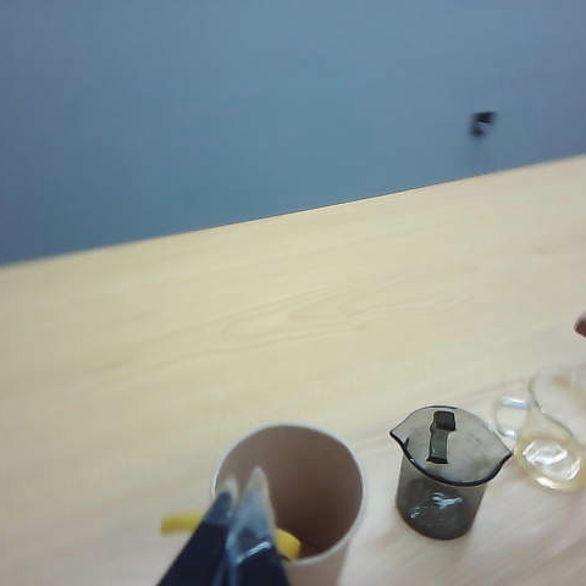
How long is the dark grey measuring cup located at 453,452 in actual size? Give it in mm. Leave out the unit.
79
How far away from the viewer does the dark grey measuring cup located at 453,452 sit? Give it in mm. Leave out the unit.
350
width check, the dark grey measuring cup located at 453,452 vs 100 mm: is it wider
no
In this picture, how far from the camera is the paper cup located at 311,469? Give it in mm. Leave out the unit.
301
